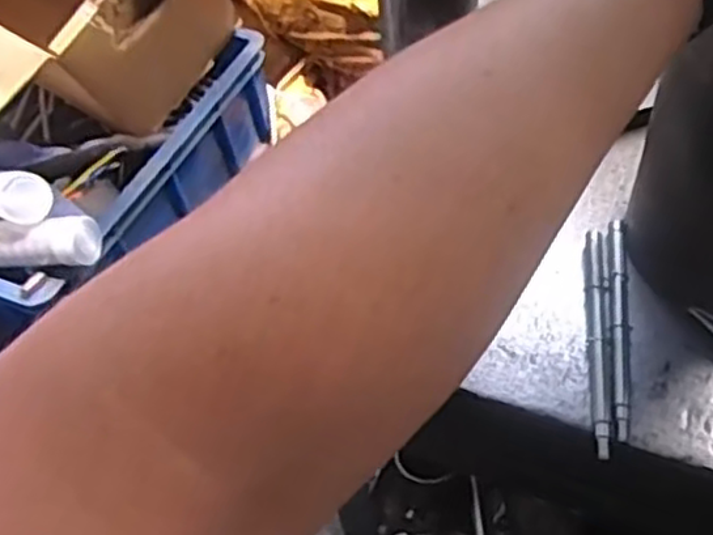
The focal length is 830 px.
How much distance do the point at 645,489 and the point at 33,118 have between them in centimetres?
80.1

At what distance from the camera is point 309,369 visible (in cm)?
19.5

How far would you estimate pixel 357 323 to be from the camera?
0.654ft

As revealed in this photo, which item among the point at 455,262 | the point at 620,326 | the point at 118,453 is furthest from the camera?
the point at 620,326

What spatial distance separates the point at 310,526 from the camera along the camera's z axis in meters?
0.236

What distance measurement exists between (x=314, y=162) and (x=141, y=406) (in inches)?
2.87

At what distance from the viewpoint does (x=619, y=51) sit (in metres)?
0.268

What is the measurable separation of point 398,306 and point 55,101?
91.2 cm

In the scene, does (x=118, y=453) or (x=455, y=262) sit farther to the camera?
(x=455, y=262)

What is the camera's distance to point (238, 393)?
0.620 ft

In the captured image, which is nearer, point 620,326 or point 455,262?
point 455,262

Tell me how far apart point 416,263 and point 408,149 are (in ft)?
0.106

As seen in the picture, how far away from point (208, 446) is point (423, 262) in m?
0.067

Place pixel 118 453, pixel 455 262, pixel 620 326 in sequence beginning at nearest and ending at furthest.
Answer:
pixel 118 453 < pixel 455 262 < pixel 620 326

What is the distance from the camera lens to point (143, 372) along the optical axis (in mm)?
186

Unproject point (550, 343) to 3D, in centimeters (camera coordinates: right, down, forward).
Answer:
(12.7, 4.9, 52.8)

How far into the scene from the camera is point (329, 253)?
0.659ft

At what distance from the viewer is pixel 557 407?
50.4 cm

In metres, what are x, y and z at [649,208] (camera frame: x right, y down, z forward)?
(0.193, -0.039, 0.523)

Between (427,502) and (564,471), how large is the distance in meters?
0.154

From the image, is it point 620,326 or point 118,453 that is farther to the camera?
point 620,326

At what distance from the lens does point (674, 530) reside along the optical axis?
0.782m

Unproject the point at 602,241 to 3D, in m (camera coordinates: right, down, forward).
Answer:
(0.173, -0.018, 0.562)
